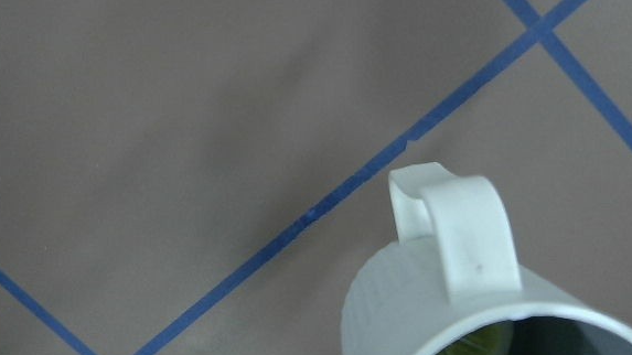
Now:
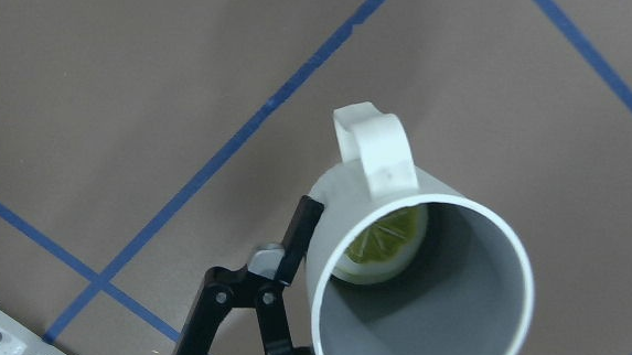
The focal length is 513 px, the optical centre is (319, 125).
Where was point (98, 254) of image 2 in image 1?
[115, 350]
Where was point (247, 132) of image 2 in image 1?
[283, 242]
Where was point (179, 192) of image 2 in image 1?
[204, 296]
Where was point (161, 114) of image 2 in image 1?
[193, 215]
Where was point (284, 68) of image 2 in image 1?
[328, 180]
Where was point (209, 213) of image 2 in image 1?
[234, 321]
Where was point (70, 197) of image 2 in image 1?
[92, 290]
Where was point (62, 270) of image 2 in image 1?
out of view
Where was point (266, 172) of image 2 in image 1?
[299, 285]
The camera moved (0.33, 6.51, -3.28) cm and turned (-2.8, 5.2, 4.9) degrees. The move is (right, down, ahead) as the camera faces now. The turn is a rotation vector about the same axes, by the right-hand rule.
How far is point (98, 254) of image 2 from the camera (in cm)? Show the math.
In image 1: (115, 350)
Lens distortion: small
Corrected for the turn = (115, 350) rotated by (2.8, -5.2, -4.9) degrees = (84, 348)
Disparity in y = 348 - 254 = 94 px
Pixels from centre = 348 - 125 = 223 px
Depth = (focal length * move down - pixels from centre * move ahead) / disparity = (513 * 6.51 - 223 * (-3.28)) / 94 = (3339.63 - (-731.44)) / 94 = 4071.07 / 94 = 43.3 cm
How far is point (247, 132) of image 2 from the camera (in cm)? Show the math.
In image 1: (283, 242)
Lens distortion: small
Corrected for the turn = (283, 242) rotated by (2.8, -5.2, -4.9) degrees = (246, 222)
Disparity in y = 222 - 132 = 90 px
Pixels from centre = 222 - 125 = 97 px
Depth = (focal length * move down - pixels from centre * move ahead) / disparity = (513 * 6.51 - 97 * (-3.28)) / 90 = (3339.63 - (-318.16)) / 90 = 3657.79 / 90 = 40.6 cm
